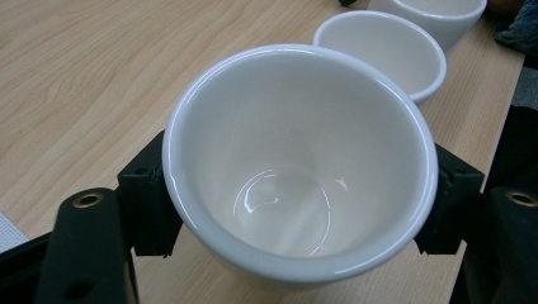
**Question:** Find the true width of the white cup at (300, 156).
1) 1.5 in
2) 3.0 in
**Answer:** 2)

